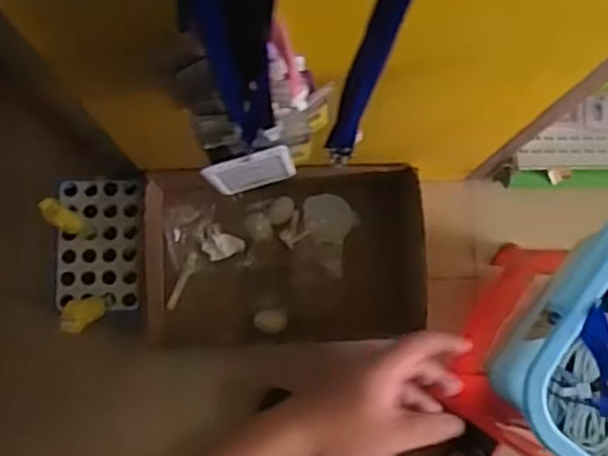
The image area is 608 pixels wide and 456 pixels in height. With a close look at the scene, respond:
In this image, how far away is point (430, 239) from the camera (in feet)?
4.604

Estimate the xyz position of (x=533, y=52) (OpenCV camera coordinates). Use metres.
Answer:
(0.359, -0.274, 1.056)

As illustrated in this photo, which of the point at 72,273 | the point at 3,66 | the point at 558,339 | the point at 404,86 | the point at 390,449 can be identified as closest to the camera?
the point at 390,449

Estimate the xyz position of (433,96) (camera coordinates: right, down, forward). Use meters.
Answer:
(0.220, -0.223, 1.152)

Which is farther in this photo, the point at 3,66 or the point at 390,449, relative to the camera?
the point at 3,66

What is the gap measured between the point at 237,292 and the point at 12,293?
2.944 feet

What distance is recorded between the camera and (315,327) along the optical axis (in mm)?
1363

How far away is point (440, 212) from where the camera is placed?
1384mm

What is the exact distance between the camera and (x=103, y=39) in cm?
79.7

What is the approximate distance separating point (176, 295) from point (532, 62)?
0.793 meters

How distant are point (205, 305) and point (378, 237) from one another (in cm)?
37.3

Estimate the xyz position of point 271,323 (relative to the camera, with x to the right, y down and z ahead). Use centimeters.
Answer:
(-6.5, 19.1, 137.0)

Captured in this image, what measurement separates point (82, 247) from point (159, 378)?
0.332 m

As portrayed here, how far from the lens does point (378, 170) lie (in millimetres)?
1276

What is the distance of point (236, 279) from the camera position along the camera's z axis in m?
1.379

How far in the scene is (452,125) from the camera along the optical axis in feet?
3.888

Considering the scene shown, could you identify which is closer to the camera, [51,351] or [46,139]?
[51,351]

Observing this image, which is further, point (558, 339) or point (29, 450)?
point (29, 450)

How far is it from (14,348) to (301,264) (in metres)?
1.040

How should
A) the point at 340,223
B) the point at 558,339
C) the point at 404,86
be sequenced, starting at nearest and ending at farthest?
the point at 558,339 → the point at 404,86 → the point at 340,223

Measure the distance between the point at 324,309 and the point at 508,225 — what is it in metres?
0.418

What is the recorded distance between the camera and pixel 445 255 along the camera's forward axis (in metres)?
1.420

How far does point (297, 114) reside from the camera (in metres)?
0.667
